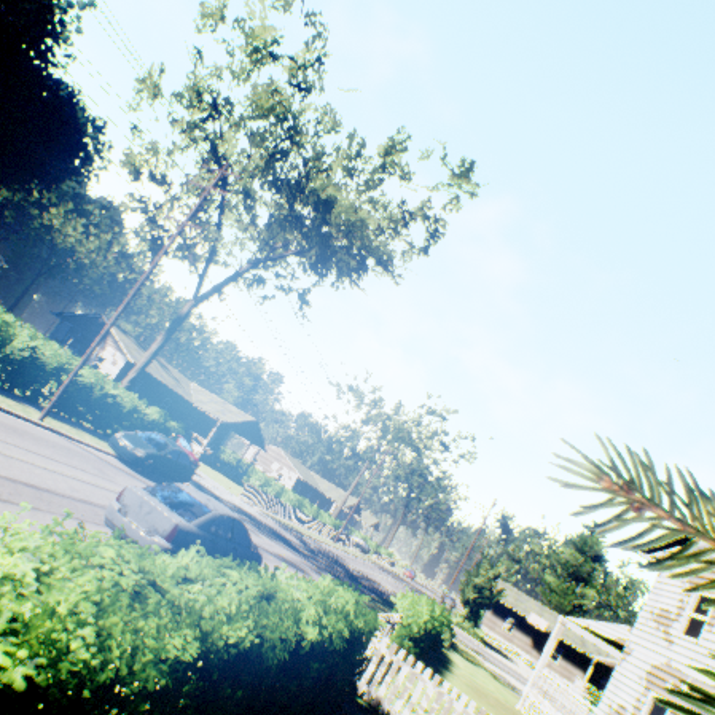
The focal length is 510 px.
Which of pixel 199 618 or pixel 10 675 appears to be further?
pixel 199 618

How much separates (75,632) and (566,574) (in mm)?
78460

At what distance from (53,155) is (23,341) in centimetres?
3917

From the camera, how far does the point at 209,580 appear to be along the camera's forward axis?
4470 millimetres

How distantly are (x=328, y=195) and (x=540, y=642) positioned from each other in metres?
54.0

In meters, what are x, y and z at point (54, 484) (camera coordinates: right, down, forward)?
(-6.97, 2.93, 10.91)

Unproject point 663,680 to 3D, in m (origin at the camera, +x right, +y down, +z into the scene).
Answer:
(9.41, 10.08, 16.47)

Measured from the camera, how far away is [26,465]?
1093 cm

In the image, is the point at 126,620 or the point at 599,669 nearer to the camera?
the point at 126,620

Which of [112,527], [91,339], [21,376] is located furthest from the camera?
[91,339]

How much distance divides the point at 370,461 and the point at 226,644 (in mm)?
60138

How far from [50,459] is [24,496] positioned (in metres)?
4.27

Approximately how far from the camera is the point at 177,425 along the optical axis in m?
28.6

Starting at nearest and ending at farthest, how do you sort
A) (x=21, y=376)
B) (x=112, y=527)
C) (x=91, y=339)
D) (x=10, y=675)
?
1. (x=10, y=675)
2. (x=112, y=527)
3. (x=21, y=376)
4. (x=91, y=339)

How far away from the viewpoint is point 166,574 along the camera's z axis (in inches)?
152

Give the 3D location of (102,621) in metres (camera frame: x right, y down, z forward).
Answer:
(-1.41, 1.46, 2.62)

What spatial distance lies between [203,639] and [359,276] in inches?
1072

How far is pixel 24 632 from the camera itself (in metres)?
2.04

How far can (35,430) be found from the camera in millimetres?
15206

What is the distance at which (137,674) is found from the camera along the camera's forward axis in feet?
9.36

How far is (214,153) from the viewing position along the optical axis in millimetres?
25973

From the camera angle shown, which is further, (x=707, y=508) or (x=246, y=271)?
(x=246, y=271)

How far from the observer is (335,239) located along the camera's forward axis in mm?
28009
